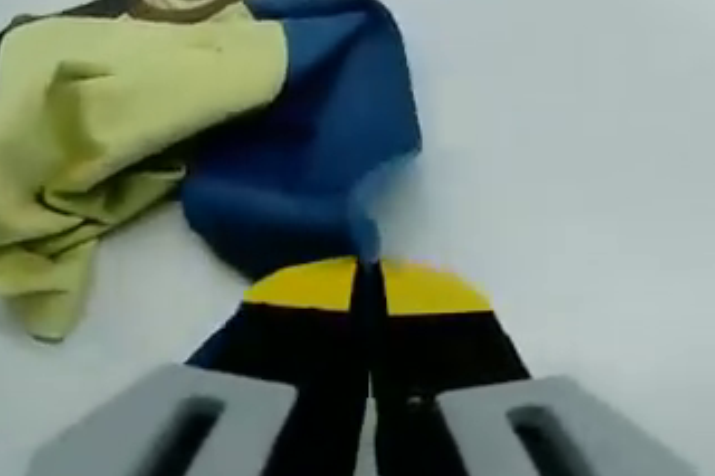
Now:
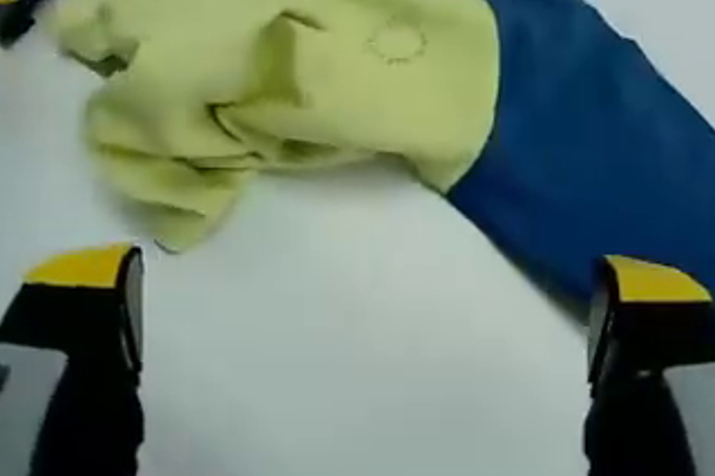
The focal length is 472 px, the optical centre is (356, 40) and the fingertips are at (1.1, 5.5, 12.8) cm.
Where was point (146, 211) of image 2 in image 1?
[17, 309]
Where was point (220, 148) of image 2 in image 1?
[55, 224]
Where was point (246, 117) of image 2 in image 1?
[71, 189]
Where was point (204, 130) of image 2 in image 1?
[35, 210]
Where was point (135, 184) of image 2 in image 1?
out of view
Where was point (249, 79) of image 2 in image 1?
[62, 153]
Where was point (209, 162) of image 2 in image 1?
[55, 244]
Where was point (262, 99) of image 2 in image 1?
[79, 169]
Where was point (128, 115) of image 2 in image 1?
out of view
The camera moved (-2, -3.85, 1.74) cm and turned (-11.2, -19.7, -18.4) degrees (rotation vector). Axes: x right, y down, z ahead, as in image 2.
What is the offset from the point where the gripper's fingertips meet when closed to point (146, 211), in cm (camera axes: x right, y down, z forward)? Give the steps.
Same point in image 1: (17, 309)
Lens distortion: too large to triangulate
Depth ≈ 20.1 cm
Right of the camera ≈ -10.2 cm
Down from the camera ≈ 8.2 cm
From the fingertips = (right, down, depth) - fingertips = (-10.2, 8.2, 20.1) - (1.1, 5.5, 12.8) = (-11.3, 2.7, 7.3) cm
Is that point where the fingertips would close? no
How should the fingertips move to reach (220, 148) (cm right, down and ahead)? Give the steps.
Same point in image 1: (55, 224)
Lens distortion: too large to triangulate
Depth ≈ 19.9 cm
Right of the camera ≈ -6.1 cm
Down from the camera ≈ 4.8 cm
From the fingertips = (right, down, depth) - fingertips = (-6.1, 4.8, 19.9) - (1.1, 5.5, 12.8) = (-7.2, -0.7, 7.1) cm
Is that point where the fingertips would close? no
